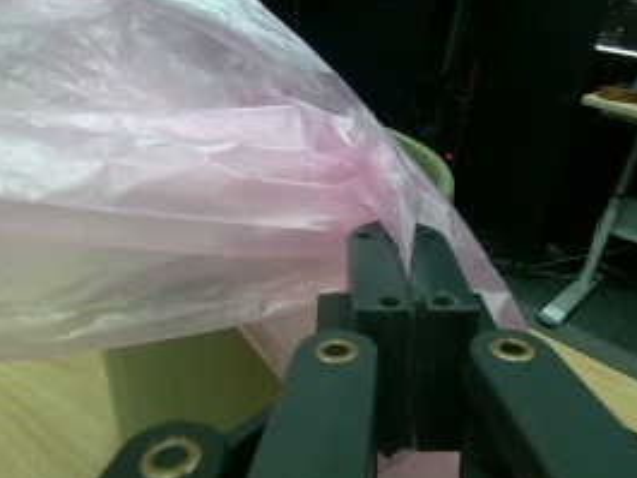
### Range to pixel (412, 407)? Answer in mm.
Around 79mm.

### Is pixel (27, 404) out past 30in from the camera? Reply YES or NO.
NO.

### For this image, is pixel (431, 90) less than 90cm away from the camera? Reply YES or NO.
NO.

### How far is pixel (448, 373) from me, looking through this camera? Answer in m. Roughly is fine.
The depth is 0.08m.

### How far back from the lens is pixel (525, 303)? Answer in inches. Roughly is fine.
Looks like 69in.

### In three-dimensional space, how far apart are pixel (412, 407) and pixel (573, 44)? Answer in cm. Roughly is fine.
Looks like 172cm.

